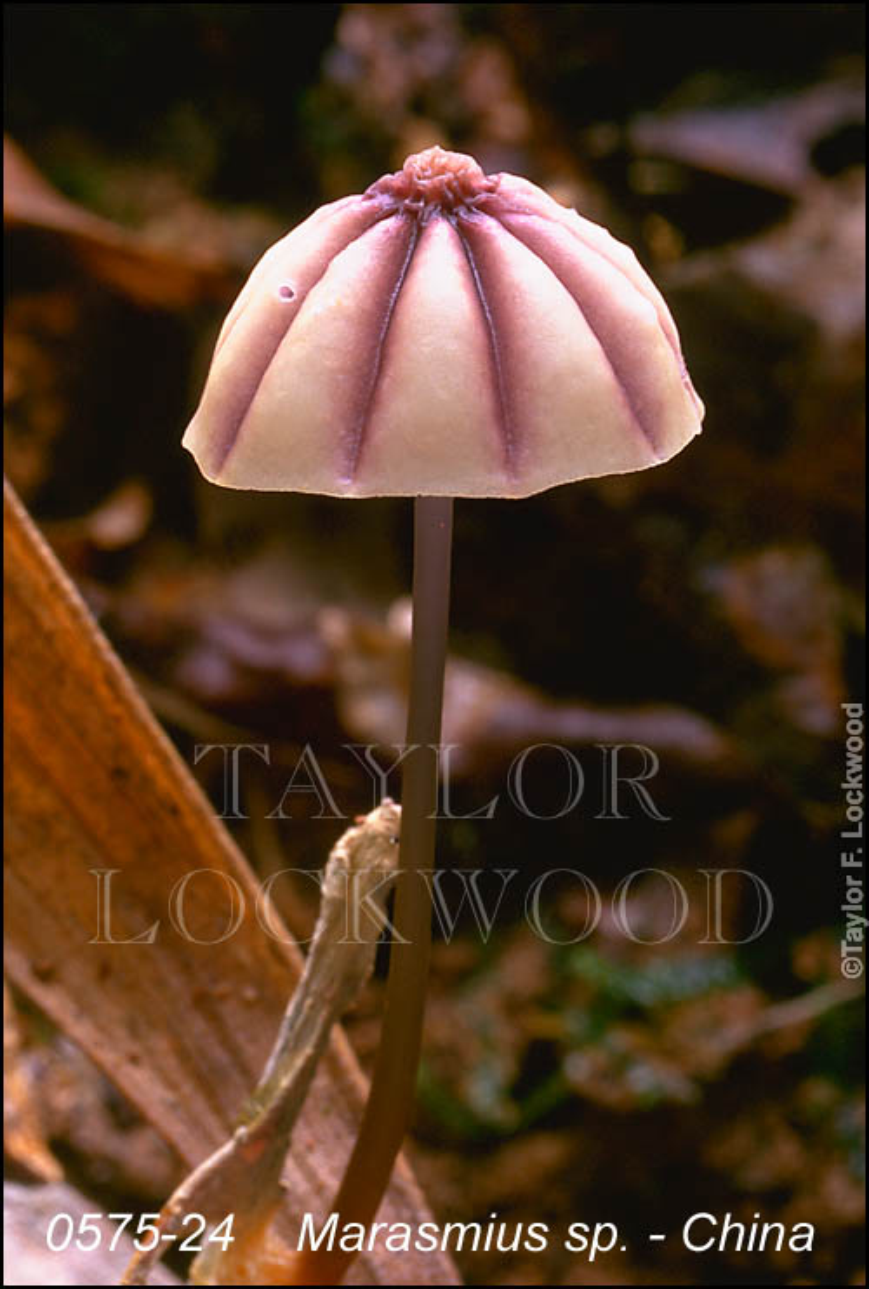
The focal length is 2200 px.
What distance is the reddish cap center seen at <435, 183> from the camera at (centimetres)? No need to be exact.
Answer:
About 9 centimetres.
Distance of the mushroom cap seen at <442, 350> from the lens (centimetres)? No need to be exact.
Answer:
Looks like 8 centimetres.
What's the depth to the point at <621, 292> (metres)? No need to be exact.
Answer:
Roughly 0.09 metres.
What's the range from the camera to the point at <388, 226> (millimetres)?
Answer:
86 millimetres.
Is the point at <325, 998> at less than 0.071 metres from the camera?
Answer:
no
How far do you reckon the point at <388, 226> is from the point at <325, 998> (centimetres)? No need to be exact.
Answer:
I'd say 4 centimetres.
